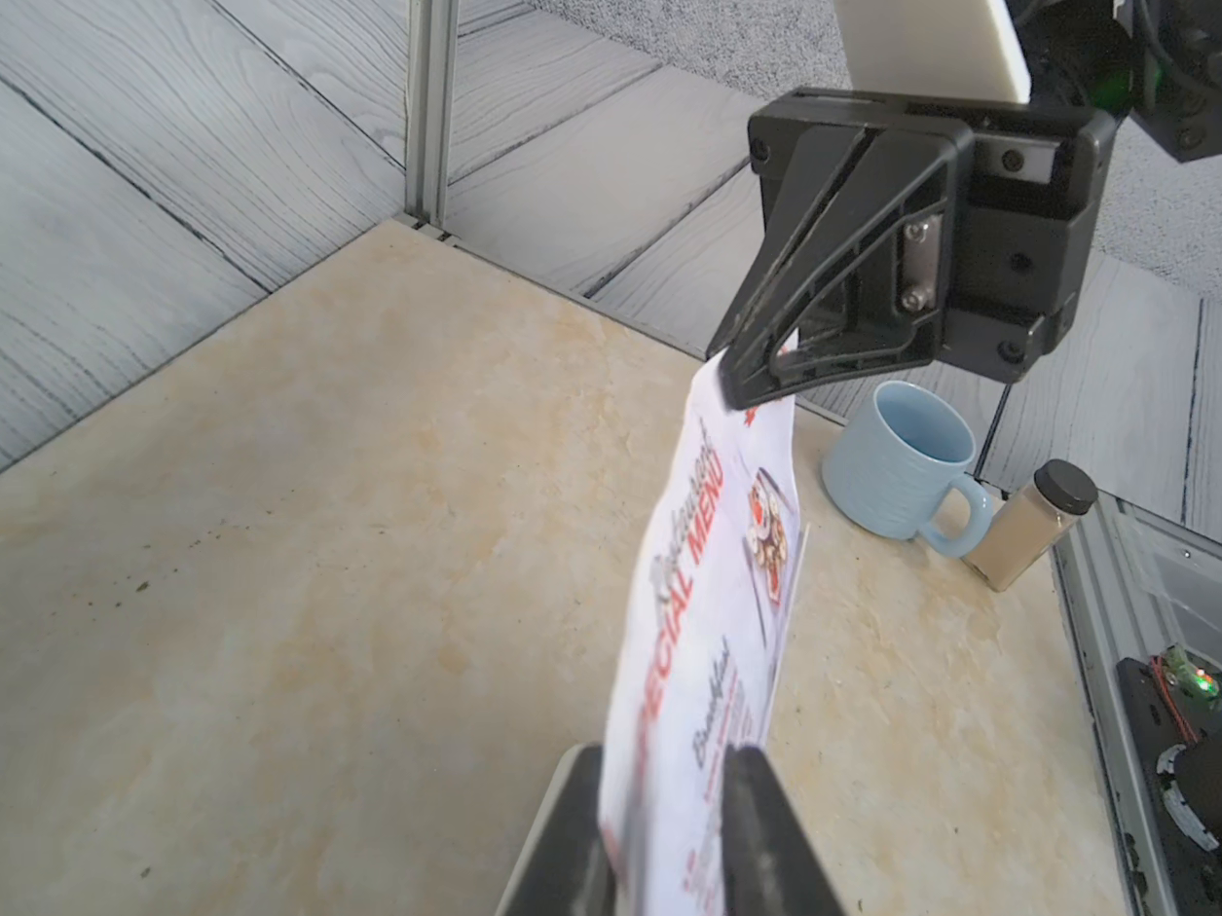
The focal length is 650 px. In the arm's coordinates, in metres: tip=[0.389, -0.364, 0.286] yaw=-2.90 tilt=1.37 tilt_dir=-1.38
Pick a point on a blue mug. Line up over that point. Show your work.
Blue mug: at (905, 449)
Spot straight below the gripper: (651, 766)
Error right in the picture ≈ 0.246 m
Error up in the picture ≈ 0.315 m
Picture right, in the arm's axes = (cos(yaw), sin(yaw)) = (cos(-2.90), sin(-2.90)) = (-0.971, -0.239)
Picture up, in the arm's axes = (-sin(yaw), cos(yaw)) = (0.239, -0.971)
Move = error right × picture right + error up × picture up = 0.246 × (-0.971, -0.239) + 0.315 × (0.239, -0.971) = (-0.164, -0.365) m
Goal = tip + move = (0.389, -0.364) + (-0.164, -0.365) = (0.225, -0.729) m
Distance to move = √((-0.164)² + (-0.365)²) = 0.400 m
Lined up to begin with (within 0.02 m)? 0.400 ≥ 0.02, so no
